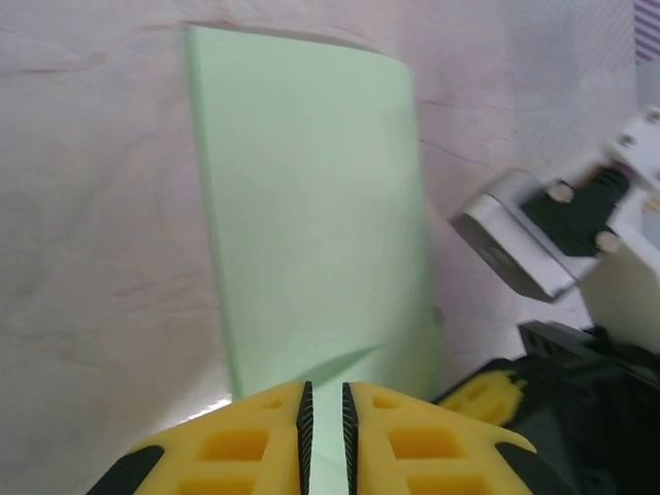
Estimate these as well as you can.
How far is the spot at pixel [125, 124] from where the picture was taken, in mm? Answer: 91 mm
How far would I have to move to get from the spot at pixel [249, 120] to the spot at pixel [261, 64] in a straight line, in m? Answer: 0.017 m
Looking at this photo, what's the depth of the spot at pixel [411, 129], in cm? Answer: 16.1 cm
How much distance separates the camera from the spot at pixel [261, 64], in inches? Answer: 4.5 in
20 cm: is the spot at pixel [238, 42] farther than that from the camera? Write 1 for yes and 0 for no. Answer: 0
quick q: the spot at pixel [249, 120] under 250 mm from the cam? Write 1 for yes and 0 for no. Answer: 1
